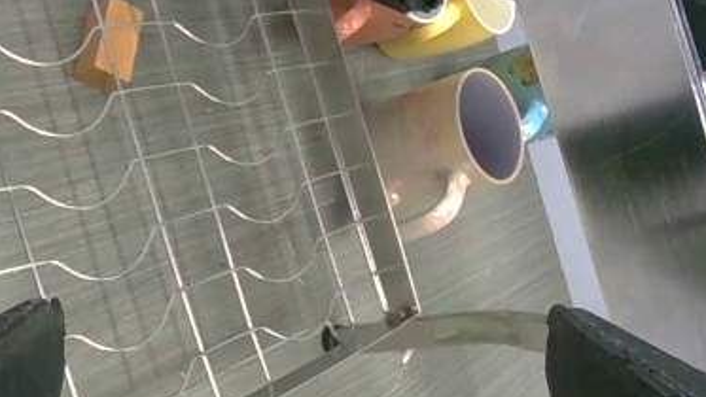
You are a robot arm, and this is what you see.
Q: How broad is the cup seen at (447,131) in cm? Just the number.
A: 8.4
